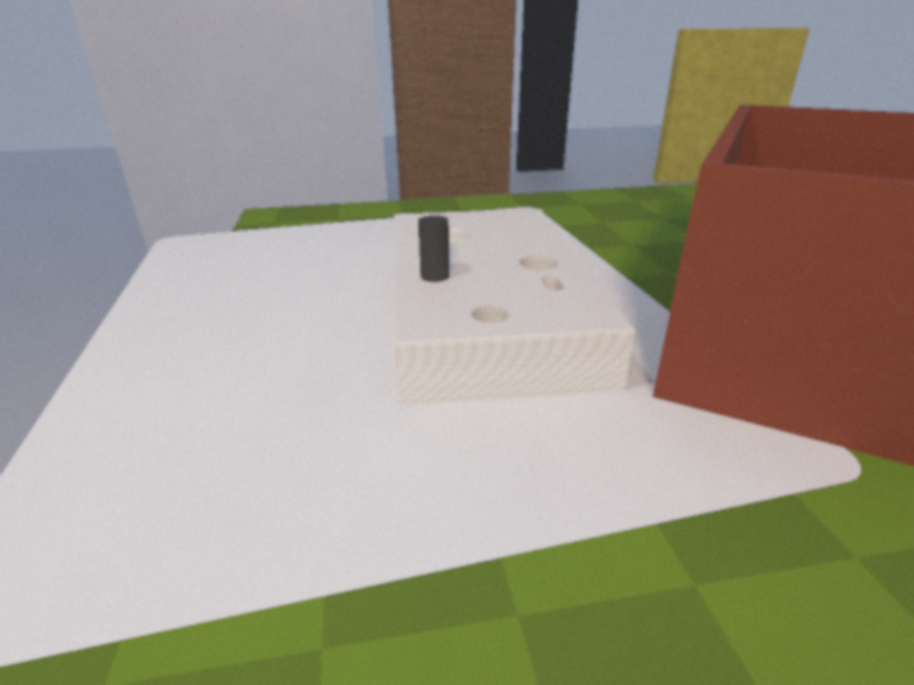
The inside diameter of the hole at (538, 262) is 0.9 in.
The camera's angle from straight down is 60 degrees.
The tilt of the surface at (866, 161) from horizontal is 90 degrees.
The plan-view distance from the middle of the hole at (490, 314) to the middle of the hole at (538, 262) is 2.8 in.
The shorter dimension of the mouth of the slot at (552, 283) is 0.4 in.
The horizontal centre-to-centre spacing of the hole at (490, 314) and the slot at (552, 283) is 1.9 in.
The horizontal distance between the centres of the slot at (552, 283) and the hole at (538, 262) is 1.2 in.
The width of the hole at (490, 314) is 0.7 in.
